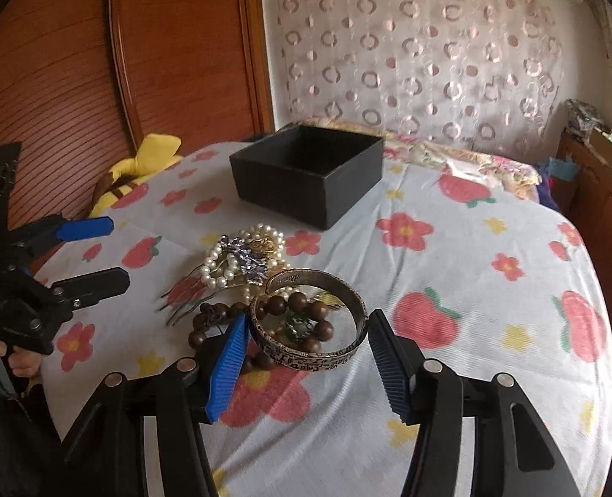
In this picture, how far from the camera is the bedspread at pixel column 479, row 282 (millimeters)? The bedspread at pixel column 479, row 282 sits about 177 millimeters away.
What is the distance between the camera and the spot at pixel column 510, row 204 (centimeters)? 26 centimeters.
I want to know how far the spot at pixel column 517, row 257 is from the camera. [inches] It's 8 inches away.
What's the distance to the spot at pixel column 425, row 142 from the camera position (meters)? Approximately 1.15 meters.
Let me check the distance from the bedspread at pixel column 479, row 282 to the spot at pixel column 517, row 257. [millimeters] About 68 millimeters, straight-line.
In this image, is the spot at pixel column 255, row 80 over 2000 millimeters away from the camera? No
